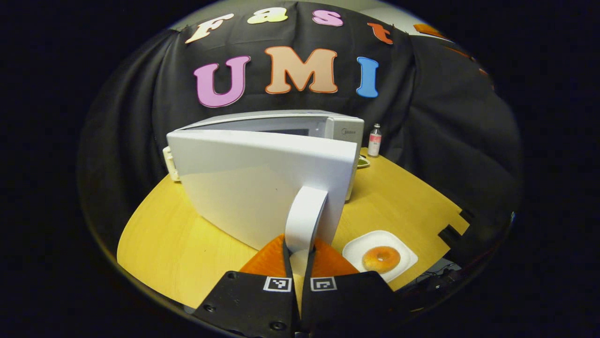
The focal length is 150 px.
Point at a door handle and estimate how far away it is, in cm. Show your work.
Location: (304, 216)
Opposite edges: (287, 215), (318, 225)
Size in pixels = sqrt((318 - 287)^2 + (225 - 215)^2) = 33 px
True size ≈ 2.2 cm
Depth = focal length * true size / size in pixels = 150 * 2.2 / 33 = 10.0 cm
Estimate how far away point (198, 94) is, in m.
0.512
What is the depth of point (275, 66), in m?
0.510
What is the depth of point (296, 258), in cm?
11.5
